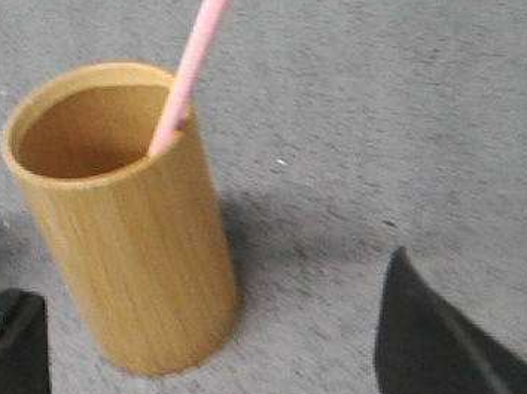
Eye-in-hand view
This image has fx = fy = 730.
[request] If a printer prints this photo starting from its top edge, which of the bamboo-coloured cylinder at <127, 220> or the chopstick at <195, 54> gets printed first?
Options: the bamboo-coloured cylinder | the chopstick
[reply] the chopstick
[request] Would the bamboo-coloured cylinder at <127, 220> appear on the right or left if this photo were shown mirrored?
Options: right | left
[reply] right
